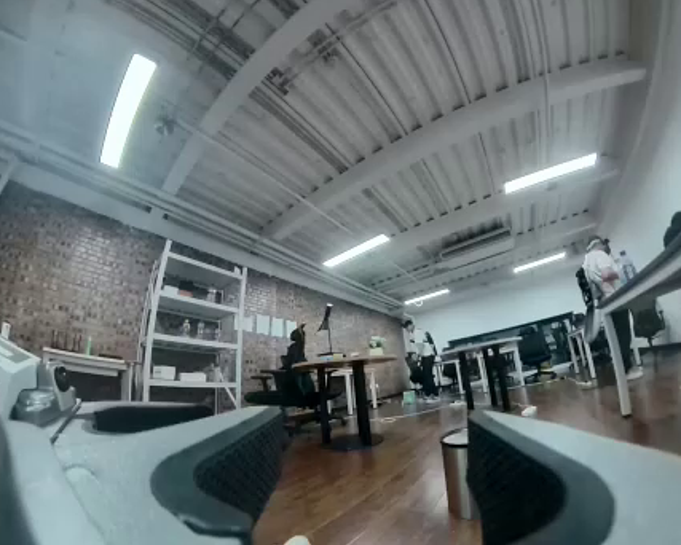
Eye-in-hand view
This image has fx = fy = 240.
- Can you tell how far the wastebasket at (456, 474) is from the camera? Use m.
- About 0.60 m
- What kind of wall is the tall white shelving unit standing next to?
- The tall white shelving unit is standing next to a brick wall.
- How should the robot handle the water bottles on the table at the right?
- Grip them gently around the middle and keep them upright so they don't get crushed or spill.
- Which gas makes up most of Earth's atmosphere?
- Nitrogen
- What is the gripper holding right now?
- The gripper isn't holding anything; its jaws are open and empty.
